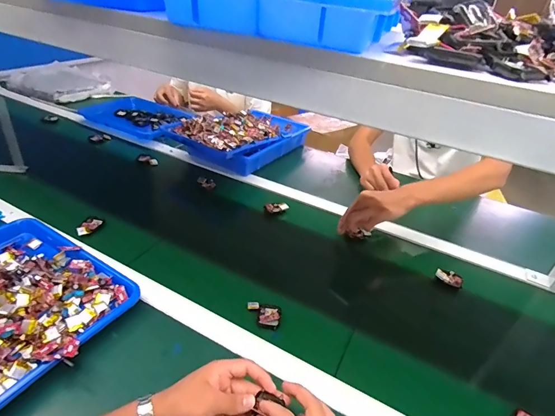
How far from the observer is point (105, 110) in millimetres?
1167

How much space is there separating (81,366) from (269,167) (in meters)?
0.680

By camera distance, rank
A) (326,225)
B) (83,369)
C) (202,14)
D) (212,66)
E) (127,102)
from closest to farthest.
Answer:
(202,14), (212,66), (83,369), (326,225), (127,102)

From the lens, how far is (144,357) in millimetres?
494

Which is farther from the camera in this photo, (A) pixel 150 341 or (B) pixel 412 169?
(B) pixel 412 169

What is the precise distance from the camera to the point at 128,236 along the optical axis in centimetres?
74.2

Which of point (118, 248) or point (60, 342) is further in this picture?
point (118, 248)

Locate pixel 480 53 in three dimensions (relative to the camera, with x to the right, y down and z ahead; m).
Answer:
(0.156, -0.119, 0.271)

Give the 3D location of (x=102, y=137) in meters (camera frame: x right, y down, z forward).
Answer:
(-0.516, -0.208, 1.035)

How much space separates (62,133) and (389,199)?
3.563 feet

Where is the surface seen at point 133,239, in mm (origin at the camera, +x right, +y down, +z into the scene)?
(-303, 66, 740)

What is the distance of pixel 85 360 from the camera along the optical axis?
469mm

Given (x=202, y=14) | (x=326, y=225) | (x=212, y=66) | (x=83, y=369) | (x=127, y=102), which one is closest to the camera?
(x=202, y=14)

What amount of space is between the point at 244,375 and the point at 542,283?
2.062 ft

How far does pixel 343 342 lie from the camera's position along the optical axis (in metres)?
0.550

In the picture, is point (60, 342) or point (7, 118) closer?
point (60, 342)

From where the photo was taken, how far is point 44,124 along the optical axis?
116.0 cm

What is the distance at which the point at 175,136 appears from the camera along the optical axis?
89.8 centimetres

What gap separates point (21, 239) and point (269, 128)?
2.133 ft

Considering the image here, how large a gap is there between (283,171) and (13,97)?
3.556 feet

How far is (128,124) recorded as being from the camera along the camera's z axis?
1.110 meters

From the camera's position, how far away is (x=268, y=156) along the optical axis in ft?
3.185

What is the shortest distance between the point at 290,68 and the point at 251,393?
1.187 feet
